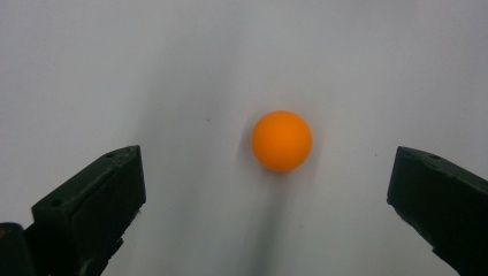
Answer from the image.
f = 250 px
> the orange ball, width
Answer in millimetres. Just the number.
38
> Give me the depth of the orange ball. Answer in millimetres. Just the number.
154
